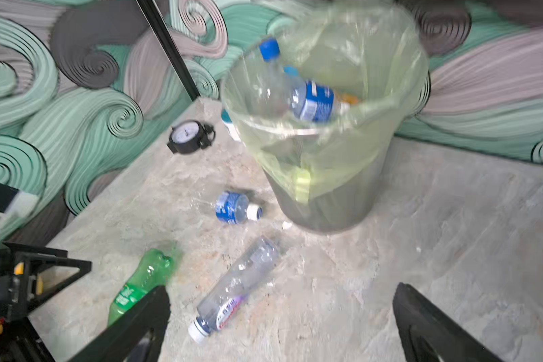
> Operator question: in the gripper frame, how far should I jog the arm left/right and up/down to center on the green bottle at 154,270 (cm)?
23.3 centimeters left; 27.0 centimeters down.
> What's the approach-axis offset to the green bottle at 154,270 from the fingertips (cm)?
24.5 centimeters.
